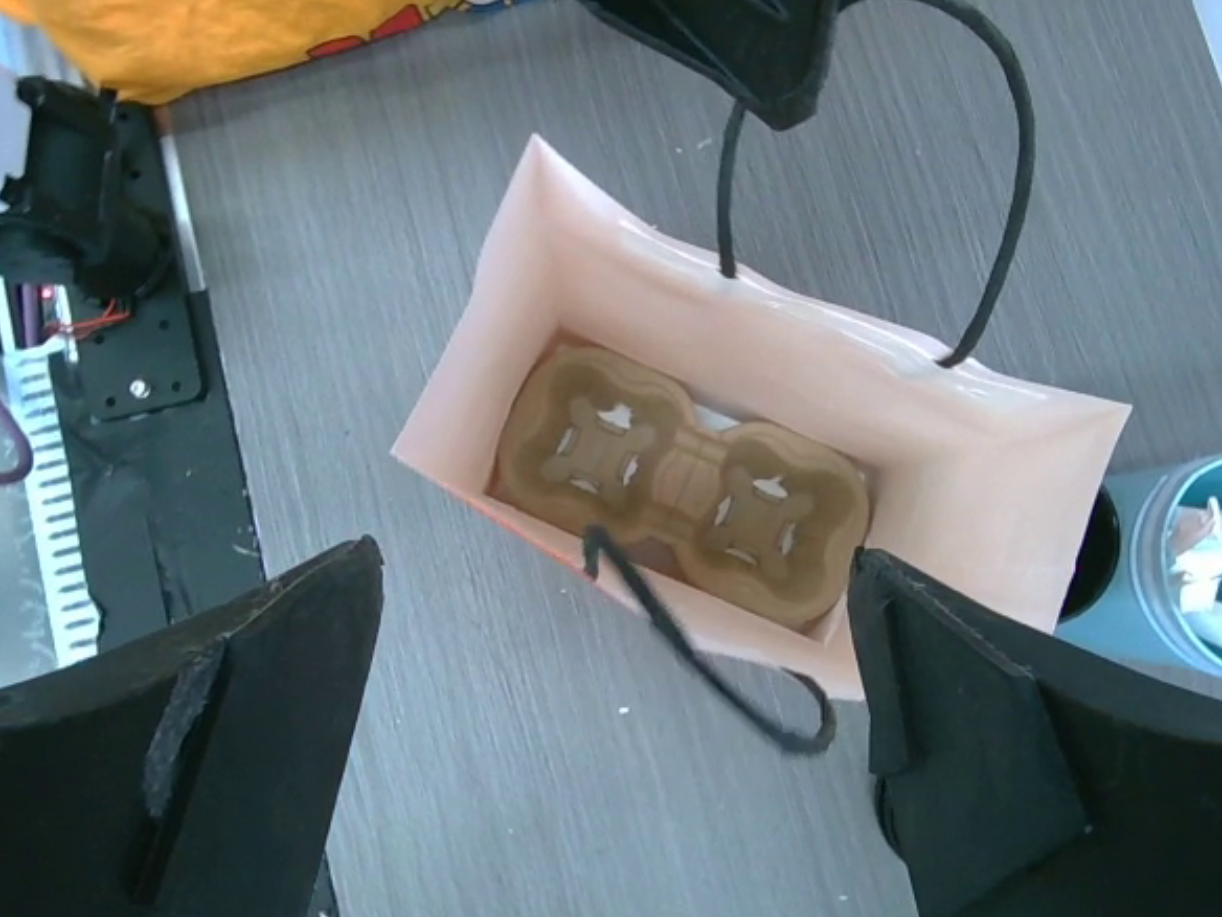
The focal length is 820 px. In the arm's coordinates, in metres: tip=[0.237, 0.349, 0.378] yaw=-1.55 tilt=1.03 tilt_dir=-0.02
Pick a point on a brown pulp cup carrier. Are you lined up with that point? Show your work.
Brown pulp cup carrier: at (760, 511)
Where the gripper would land if lowered straight down: (580, 583)
Offset right in the image ≈ 0.105 m
Offset up in the image ≈ 0.042 m
Image right, in the arm's axes = (cos(yaw), sin(yaw)) = (cos(-1.55), sin(-1.55)) = (0.021, -1.000)
Image up, in the arm's axes = (-sin(yaw), cos(yaw)) = (1.000, 0.021)
Move = offset right × image right + offset up × image up = 0.105 × (0.021, -1.000) + 0.042 × (1.000, 0.021) = (0.044, -0.104) m
New position = tip + move = (0.237, 0.349) + (0.044, -0.104) = (0.281, 0.245) m
Distance to move = √(0.044² + (-0.104)²) = 0.113 m
Lined up (within 0.02 m)? 0.113 ≥ 0.02, so no
